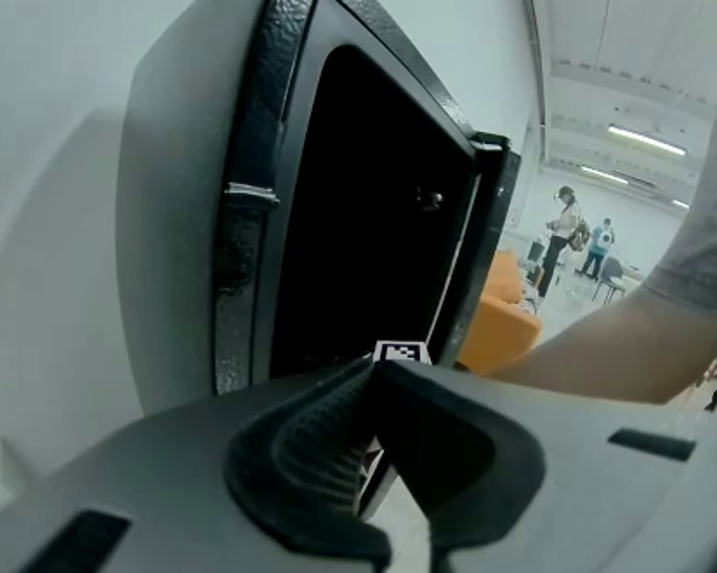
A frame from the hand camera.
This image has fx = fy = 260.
### At which pixel can you see a fridge, and how far away, in inches?
column 254, row 230, 4 in

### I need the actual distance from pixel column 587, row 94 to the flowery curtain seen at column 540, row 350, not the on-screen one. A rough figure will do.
Flowery curtain not found.

